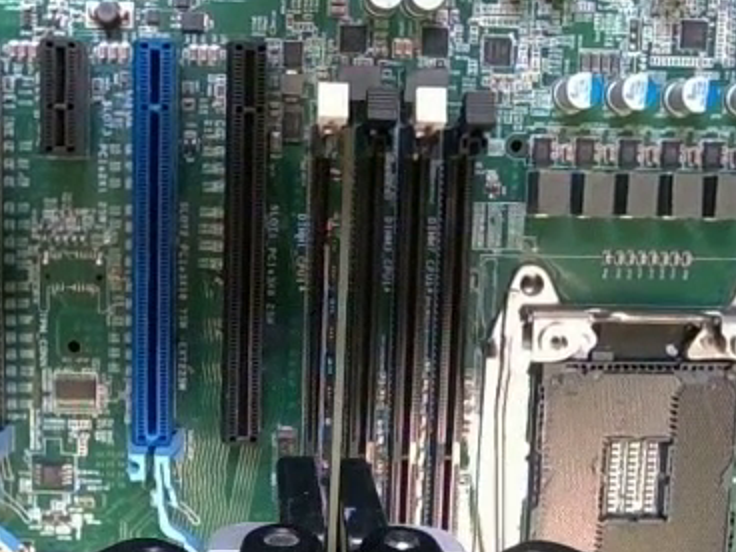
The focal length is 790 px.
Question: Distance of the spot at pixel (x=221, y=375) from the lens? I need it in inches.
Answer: 7 inches.

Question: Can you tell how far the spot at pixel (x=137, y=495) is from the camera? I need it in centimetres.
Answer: 18 centimetres.

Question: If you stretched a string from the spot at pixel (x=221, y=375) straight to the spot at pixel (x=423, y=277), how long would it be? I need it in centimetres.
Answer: 5 centimetres.

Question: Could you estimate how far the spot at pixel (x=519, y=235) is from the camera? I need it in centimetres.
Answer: 19 centimetres.

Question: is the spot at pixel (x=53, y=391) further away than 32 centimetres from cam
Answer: No.

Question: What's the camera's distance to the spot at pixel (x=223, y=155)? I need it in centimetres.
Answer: 18 centimetres.

